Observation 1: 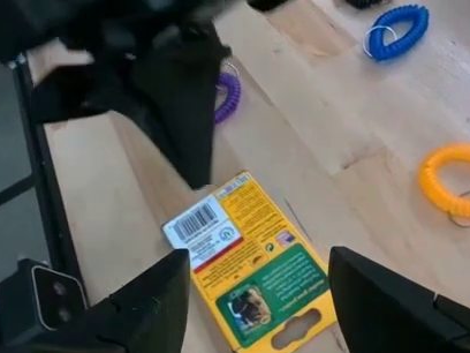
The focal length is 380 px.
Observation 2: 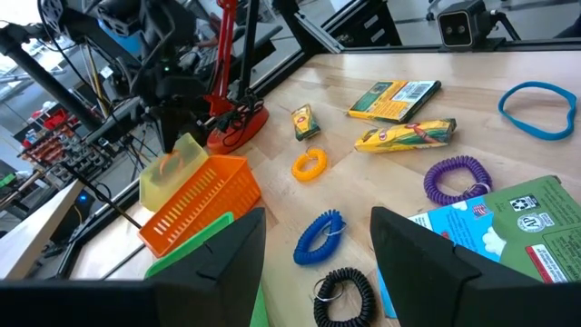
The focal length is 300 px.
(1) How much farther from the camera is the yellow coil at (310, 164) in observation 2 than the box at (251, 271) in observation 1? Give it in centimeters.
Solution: 15.8 cm.
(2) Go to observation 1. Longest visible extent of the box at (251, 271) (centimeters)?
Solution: 11.2 cm.
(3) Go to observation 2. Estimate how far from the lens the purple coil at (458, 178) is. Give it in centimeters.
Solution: 24.3 cm.
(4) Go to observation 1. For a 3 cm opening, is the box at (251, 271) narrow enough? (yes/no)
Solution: No.
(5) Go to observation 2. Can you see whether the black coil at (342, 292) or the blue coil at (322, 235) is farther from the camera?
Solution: The blue coil.
